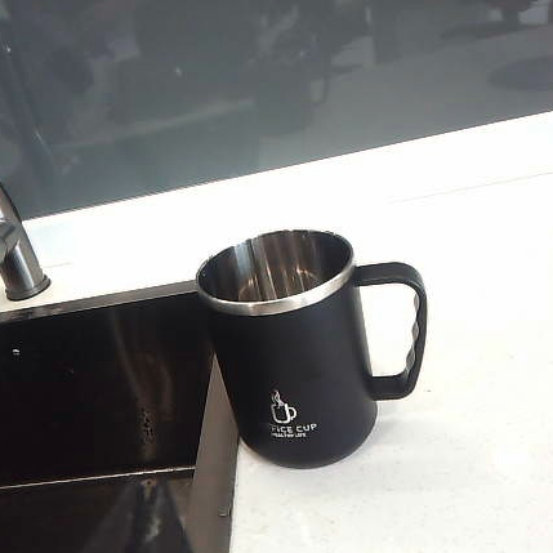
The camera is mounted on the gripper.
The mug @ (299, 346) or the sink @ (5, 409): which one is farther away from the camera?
sink
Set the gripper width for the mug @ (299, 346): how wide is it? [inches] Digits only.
4.2
